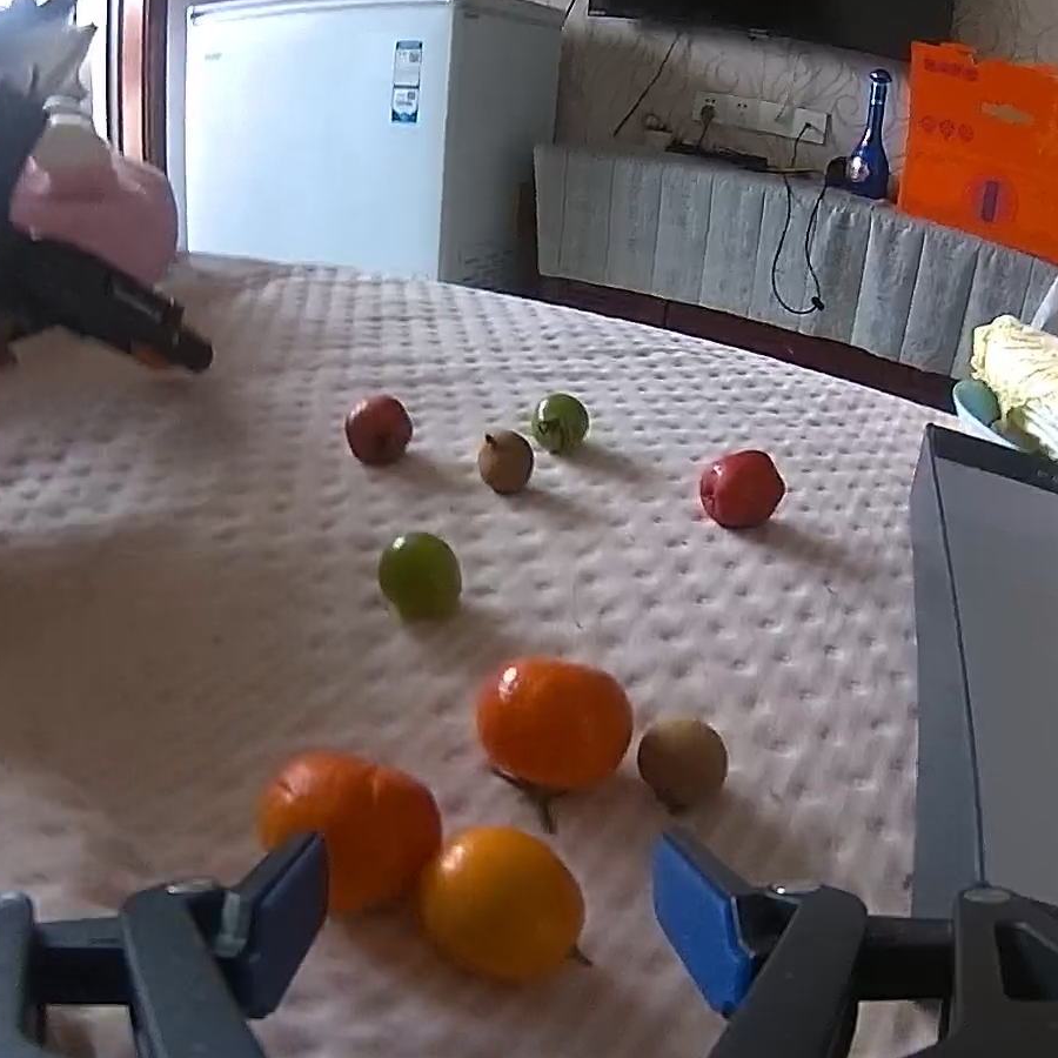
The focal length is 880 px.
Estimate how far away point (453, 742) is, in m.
0.247
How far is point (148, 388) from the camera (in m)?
0.461
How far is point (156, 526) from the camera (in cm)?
33.6
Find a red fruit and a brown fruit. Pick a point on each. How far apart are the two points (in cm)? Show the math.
Red fruit: at (740, 493), depth ≈ 35.2 cm
Brown fruit: at (504, 461), depth ≈ 36.8 cm
Gap in the image plane ≈ 9.9 cm
Depth gap = 36.8 - 35.2 = 1.6 cm
Straight-line distance = √(gap in the image plane² + depth gap²) = √(9.9² + 1.6²) = 10.0 cm
